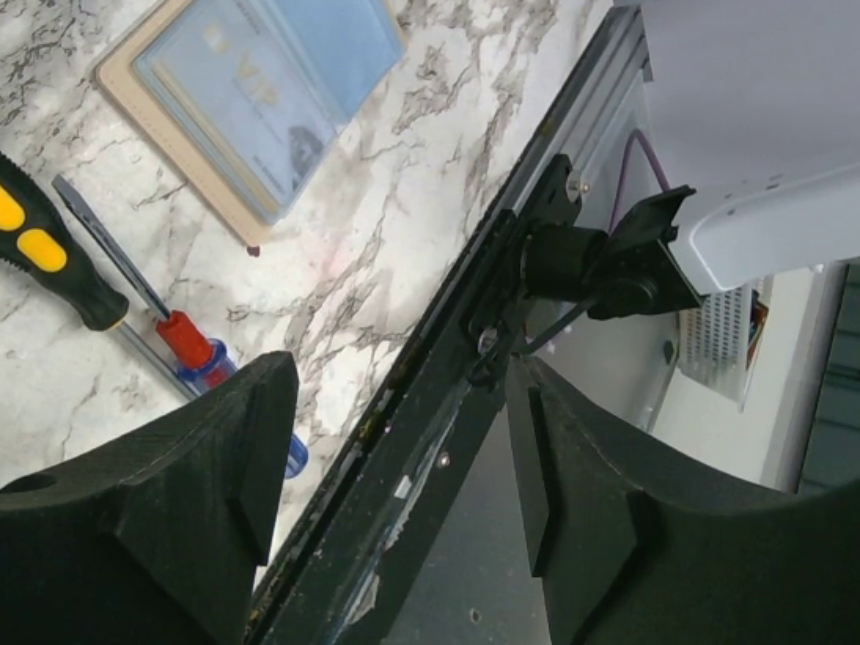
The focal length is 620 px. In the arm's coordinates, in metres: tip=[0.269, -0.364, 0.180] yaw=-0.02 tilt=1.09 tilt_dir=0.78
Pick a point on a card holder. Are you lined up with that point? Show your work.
Card holder: at (258, 71)
Spot straight below the gripper: (108, 298)
Error right in the image ≈ 0.078 m
Error up in the image ≈ 0.093 m
Image right, in the arm's axes = (cos(yaw), sin(yaw)) = (cos(-0.02), sin(-0.02)) = (1.000, -0.020)
Image up, in the arm's axes = (-sin(yaw), cos(yaw)) = (0.020, 1.000)
Move = error right * image right + error up * image up = 0.078 * (1.000, -0.020) + 0.093 * (0.020, 1.000) = (0.080, 0.091) m
New position = tip + move = (0.269, -0.364) + (0.080, 0.091) = (0.349, -0.273) m
Length of the move = sqrt(0.080^2 + 0.091^2) = 0.121 m
Lined up (within 0.02 m)? 0.121 >= 0.02, so no
